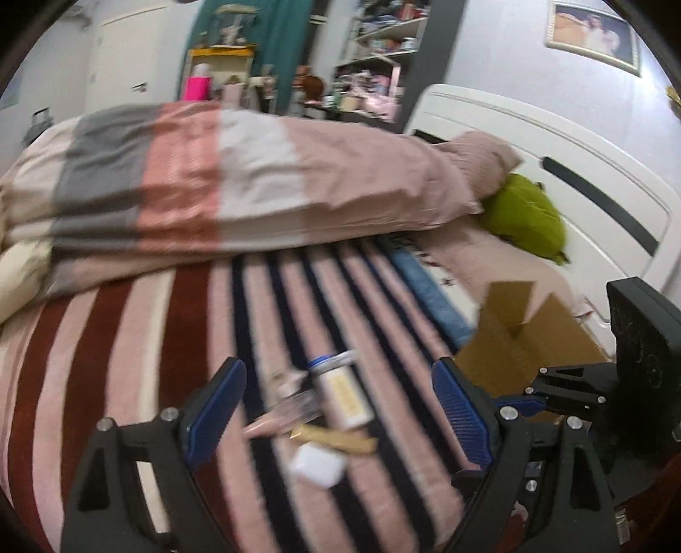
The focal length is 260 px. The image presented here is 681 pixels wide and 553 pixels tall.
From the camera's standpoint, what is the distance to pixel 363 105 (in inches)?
52.85

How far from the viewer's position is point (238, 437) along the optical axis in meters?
0.24

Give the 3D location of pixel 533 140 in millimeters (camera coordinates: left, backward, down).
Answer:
(-734, -667, -560)

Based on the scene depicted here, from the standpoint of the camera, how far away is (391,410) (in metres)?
0.31

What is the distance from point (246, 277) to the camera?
450 mm

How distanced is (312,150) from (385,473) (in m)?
0.59

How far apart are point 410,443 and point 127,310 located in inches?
17.79

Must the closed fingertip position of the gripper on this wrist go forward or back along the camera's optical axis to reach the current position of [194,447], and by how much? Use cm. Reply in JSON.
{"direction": "back", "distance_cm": 7.1}

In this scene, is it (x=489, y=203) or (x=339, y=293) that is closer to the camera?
(x=339, y=293)

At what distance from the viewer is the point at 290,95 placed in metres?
2.12

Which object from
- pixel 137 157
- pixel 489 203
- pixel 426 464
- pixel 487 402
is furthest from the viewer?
pixel 489 203

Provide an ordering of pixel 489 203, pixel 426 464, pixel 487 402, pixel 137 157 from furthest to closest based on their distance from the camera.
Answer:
1. pixel 489 203
2. pixel 137 157
3. pixel 426 464
4. pixel 487 402

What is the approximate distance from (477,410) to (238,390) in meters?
0.10

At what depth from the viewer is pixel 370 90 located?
164.6 cm

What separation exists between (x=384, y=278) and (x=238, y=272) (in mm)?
295

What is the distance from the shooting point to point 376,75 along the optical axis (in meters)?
1.58

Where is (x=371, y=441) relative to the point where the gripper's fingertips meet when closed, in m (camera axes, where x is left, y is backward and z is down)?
(-0.037, -0.129, 0.140)

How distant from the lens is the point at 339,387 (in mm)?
312

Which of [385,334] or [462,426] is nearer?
[462,426]

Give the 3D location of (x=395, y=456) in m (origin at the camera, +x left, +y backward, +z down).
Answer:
(-0.066, -0.260, 0.200)

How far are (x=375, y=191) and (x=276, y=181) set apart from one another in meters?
0.20

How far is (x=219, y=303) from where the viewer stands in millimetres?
387

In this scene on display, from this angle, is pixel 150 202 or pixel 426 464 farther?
pixel 150 202

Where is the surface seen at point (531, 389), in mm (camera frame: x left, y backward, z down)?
(-145, -148, 77)

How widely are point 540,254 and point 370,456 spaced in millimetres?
733

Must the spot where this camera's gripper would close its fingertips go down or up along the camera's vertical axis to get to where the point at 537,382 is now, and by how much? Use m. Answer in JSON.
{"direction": "down", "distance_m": 0.040}

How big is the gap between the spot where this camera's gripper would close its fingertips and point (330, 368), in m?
0.21
